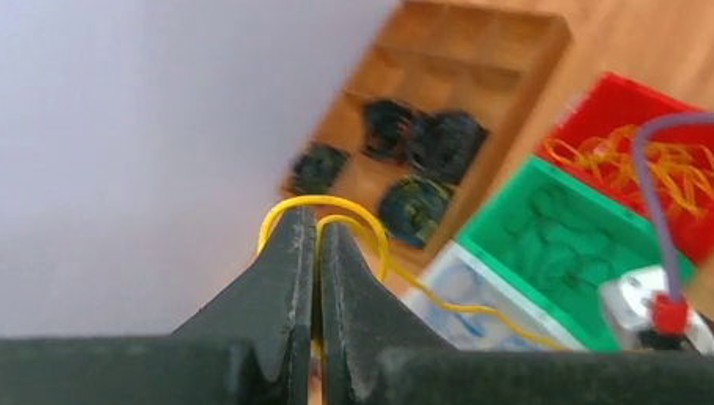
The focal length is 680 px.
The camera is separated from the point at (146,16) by 73 cm.
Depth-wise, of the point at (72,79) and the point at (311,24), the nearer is the point at (72,79).
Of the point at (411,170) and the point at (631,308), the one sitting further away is the point at (411,170).
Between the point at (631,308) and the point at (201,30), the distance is 57 cm.
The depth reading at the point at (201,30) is 79 cm.
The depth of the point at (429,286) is 71 cm.
